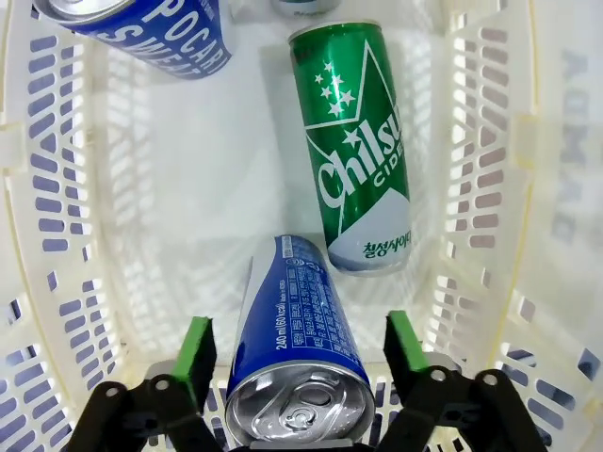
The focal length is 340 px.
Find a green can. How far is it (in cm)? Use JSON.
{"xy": [359, 151], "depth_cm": 14.7}
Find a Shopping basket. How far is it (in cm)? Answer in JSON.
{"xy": [480, 216], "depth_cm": 16.8}
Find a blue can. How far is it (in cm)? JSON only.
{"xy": [293, 352], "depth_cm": 10.3}
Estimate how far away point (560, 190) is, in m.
0.105
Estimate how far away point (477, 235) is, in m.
0.172
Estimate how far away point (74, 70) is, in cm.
16.0
